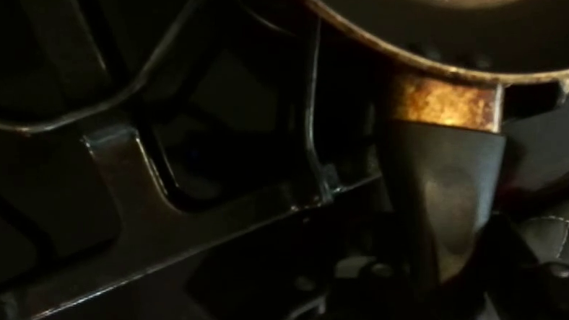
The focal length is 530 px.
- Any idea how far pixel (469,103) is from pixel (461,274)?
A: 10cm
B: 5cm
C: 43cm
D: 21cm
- B
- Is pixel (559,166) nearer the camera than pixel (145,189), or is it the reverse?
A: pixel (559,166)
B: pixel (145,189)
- B
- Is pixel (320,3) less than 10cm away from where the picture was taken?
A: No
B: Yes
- A
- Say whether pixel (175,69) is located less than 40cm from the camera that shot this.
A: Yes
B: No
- A
